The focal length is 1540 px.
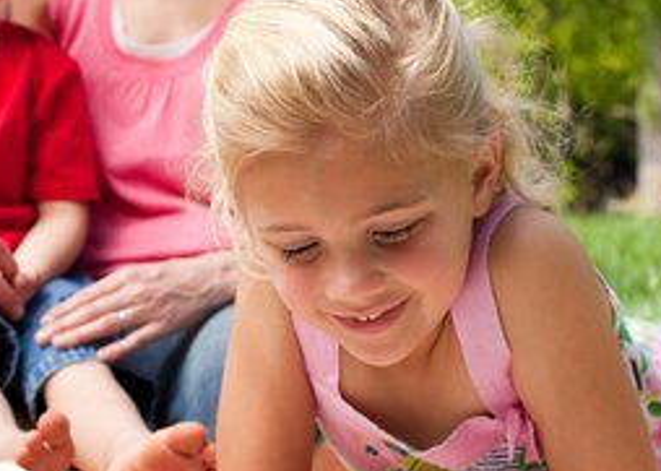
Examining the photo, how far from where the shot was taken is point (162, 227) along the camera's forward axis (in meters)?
3.12

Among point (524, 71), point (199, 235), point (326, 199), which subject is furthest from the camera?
point (199, 235)

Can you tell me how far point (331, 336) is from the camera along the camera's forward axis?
190 centimetres

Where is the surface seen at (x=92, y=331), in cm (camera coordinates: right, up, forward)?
(-44, -18, 283)

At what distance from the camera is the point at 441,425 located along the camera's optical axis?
6.65ft

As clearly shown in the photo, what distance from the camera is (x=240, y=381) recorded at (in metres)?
2.01

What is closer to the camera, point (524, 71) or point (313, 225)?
point (313, 225)

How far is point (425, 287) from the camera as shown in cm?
178

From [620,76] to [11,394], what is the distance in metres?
12.2

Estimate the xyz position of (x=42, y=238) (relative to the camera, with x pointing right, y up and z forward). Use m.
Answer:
(-0.56, -0.01, 2.99)

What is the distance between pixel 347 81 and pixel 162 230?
144 centimetres

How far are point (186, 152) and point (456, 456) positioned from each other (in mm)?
1286

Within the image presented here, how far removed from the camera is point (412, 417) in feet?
6.68

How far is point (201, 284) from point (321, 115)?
48.3 inches

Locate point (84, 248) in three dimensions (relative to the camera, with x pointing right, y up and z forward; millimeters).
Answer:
(-514, -27, 3199)

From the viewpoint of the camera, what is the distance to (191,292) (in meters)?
2.90

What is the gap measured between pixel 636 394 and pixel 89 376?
1217 mm

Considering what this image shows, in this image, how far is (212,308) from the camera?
116 inches

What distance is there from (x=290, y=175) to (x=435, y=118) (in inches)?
7.4

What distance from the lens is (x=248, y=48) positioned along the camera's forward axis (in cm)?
180

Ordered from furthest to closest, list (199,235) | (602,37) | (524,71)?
(602,37) → (199,235) → (524,71)

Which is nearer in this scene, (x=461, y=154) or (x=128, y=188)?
(x=461, y=154)

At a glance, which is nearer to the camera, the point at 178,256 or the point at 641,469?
the point at 641,469
